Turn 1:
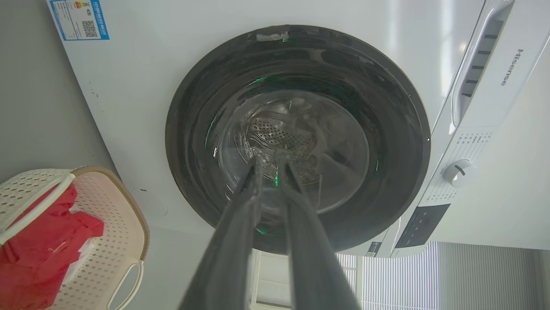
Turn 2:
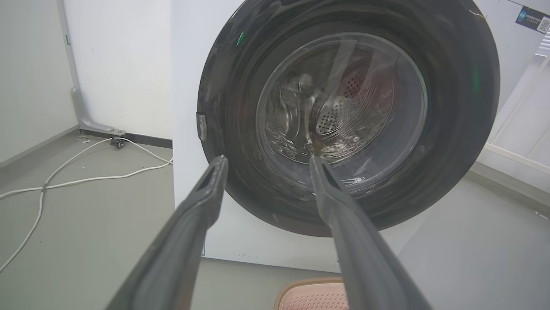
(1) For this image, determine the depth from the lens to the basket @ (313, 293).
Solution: 19.4 inches
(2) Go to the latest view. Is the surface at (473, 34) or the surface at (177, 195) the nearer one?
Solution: the surface at (473, 34)
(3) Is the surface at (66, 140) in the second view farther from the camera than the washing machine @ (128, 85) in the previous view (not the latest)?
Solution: yep
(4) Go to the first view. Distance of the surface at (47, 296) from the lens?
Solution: 14.5 inches
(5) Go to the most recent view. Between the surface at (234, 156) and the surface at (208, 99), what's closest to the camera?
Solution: the surface at (208, 99)
